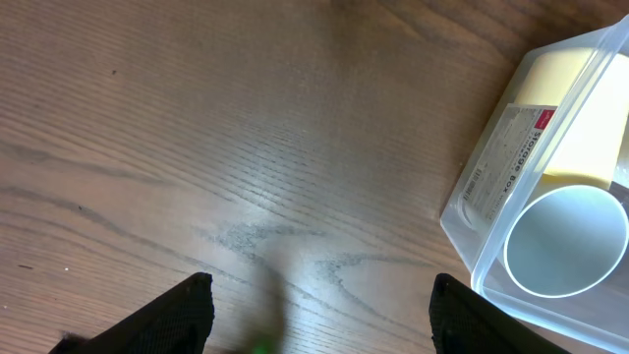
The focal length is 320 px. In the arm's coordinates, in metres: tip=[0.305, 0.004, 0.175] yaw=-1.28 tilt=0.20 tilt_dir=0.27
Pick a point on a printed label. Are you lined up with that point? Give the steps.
Printed label: at (525, 119)
Spot straight below the gripper: (315, 162)
Error right in the picture: about 0.138 m
Error up in the picture: about 0.043 m
Picture right, in the arm's axes = (cos(yaw), sin(yaw)) = (cos(-1.28), sin(-1.28)) = (0.287, -0.958)
Picture up, in the arm's axes = (-sin(yaw), cos(yaw)) = (0.958, 0.287)
Move = error right * picture right + error up * picture up = 0.138 * (0.287, -0.958) + 0.043 * (0.958, 0.287) = (0.081, -0.120) m
Goal = tip + move = (0.305, 0.004) + (0.081, -0.120) = (0.386, -0.116) m
Distance to move = sqrt(0.081^2 + (-0.120)^2) = 0.145 m
Lined up (within 0.02 m)? 0.145 >= 0.02, so no
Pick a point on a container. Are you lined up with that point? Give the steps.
Container: at (584, 324)
Spot straight below the gripper: (315, 162)
Error right in the picture: about 0.181 m
Error up in the picture: about -0.090 m
Picture right, in the arm's axes = (cos(yaw), sin(yaw)) = (cos(-1.28), sin(-1.28)) = (0.287, -0.958)
Picture up, in the arm's axes = (-sin(yaw), cos(yaw)) = (0.958, 0.287)
Move = error right * picture right + error up * picture up = 0.181 * (0.287, -0.958) + (-0.090) * (0.958, 0.287) = (-0.034, -0.199) m
Goal = tip + move = (0.305, 0.004) + (-0.034, -0.199) = (0.271, -0.195) m
Distance to move = sqrt((-0.034)^2 + (-0.199)^2) = 0.202 m
Lined up (within 0.02 m)? 0.202 >= 0.02, so no
